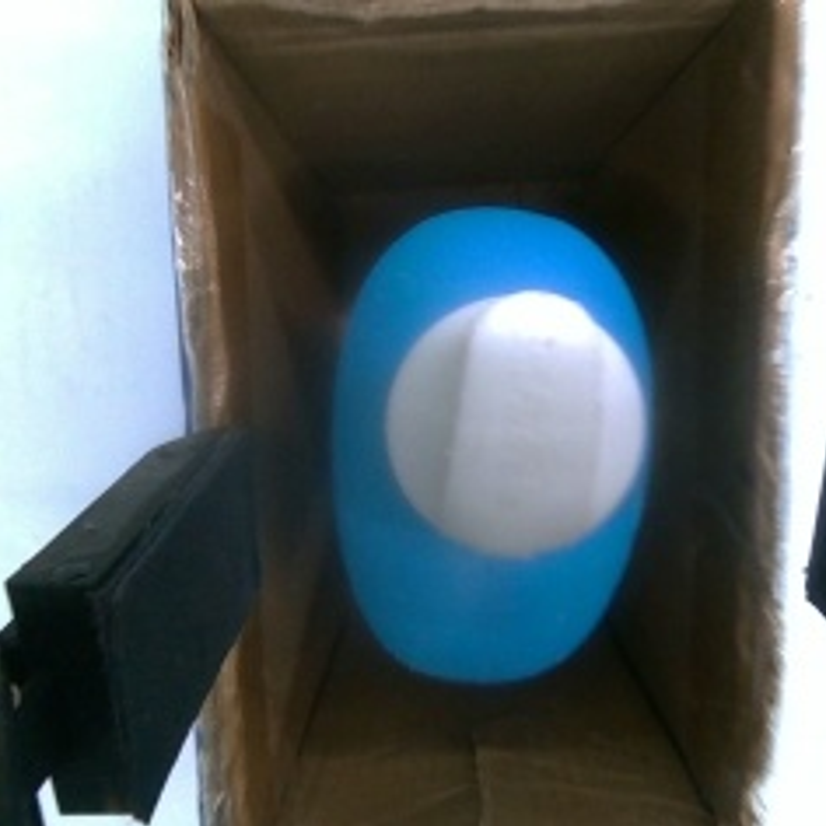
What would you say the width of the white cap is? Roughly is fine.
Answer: 3 cm
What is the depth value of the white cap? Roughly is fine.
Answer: 9 cm
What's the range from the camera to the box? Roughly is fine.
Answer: 18 cm
